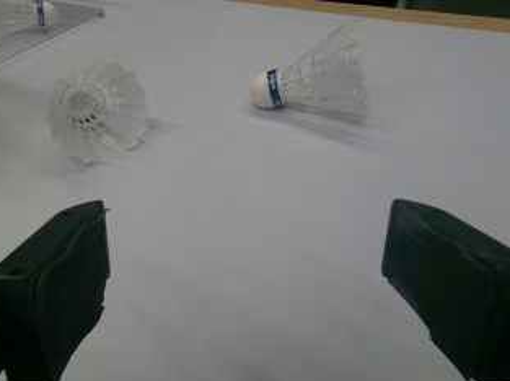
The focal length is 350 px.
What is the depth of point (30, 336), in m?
0.062
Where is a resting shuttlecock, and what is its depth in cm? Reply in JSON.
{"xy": [7, 15], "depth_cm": 38.9}
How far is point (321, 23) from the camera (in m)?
0.364
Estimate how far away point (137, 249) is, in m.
0.180
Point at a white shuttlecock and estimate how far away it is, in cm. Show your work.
Location: (98, 106)
Endpoints: (52, 135), (144, 89)
Apparent size = √((144 − 52)² + (135 − 89)²) = 103 px
Actual size ≈ 6.4 cm
Distance = focal length × actual size / apparent size = 350 × 6.4 / 103 = 21.7 cm
